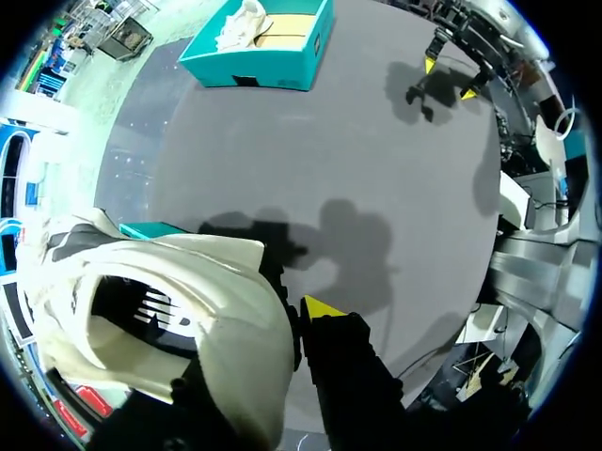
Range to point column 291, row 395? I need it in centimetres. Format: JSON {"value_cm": 43.0}
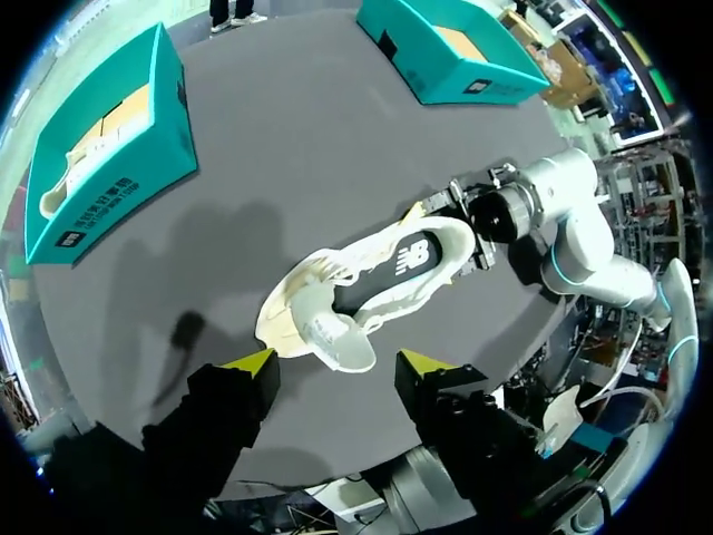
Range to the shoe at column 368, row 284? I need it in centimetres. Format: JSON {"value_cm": 30.2}
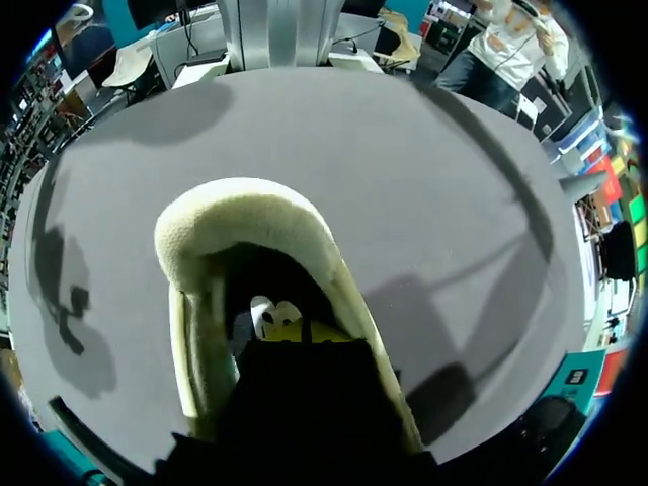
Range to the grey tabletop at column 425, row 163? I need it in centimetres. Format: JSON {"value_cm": 20.8}
